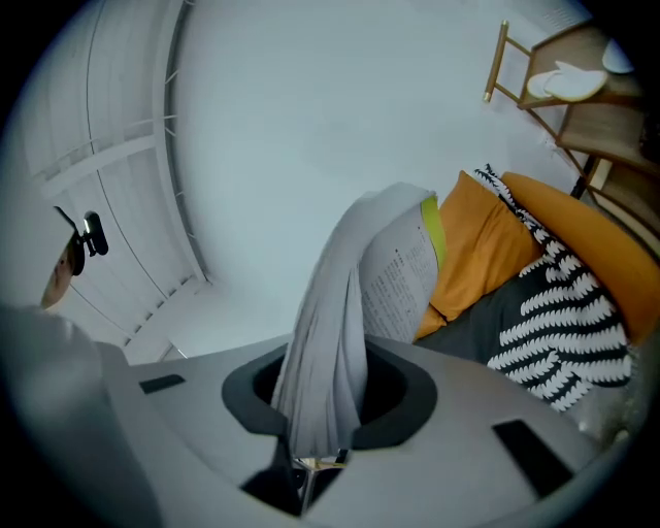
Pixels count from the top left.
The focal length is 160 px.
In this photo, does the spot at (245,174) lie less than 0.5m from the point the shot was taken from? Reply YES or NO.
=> NO
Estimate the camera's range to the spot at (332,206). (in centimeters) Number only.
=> 78.5
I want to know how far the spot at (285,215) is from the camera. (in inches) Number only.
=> 36.3
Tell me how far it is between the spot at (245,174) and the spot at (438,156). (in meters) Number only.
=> 1.043
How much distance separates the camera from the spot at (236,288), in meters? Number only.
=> 1.879
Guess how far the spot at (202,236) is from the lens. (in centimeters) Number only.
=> 149.5
